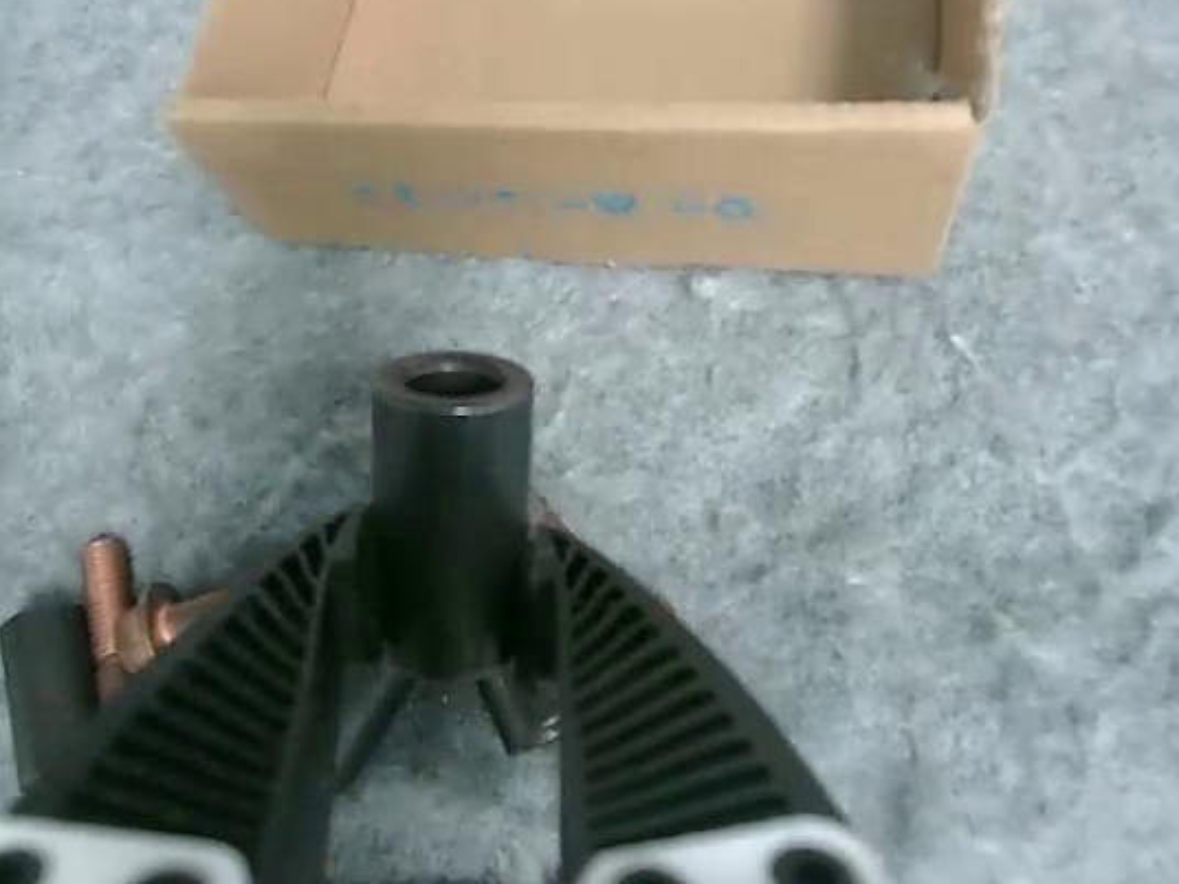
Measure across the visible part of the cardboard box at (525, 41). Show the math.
Real span ≈ 15.1 cm
Edges: (203, 33), (992, 53)
Apparent span = √((992 − 203)² + (53 − 33)²) = 789 px
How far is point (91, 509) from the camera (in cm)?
22.8
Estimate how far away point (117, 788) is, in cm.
8.1
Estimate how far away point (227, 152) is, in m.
0.205
